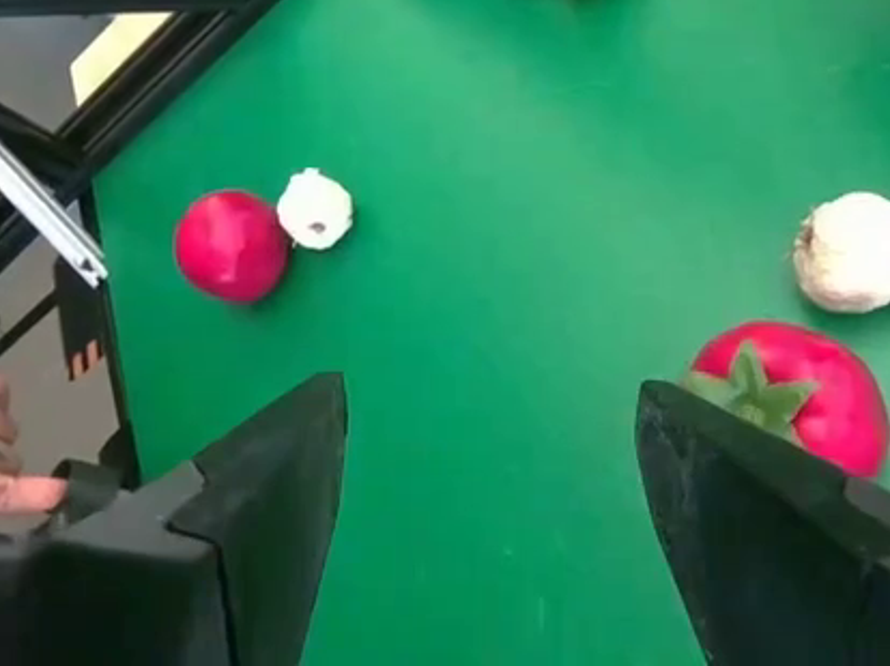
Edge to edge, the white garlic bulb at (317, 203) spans 4.3 cm.
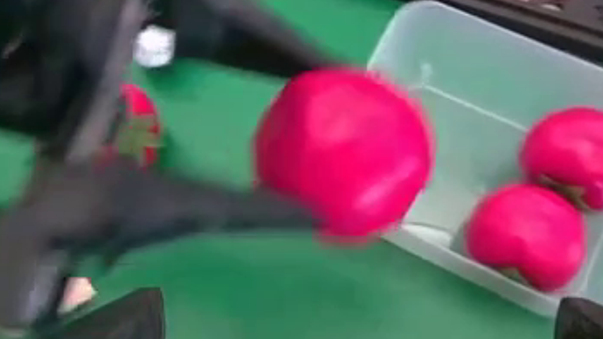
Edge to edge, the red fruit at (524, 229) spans 6.6 cm.
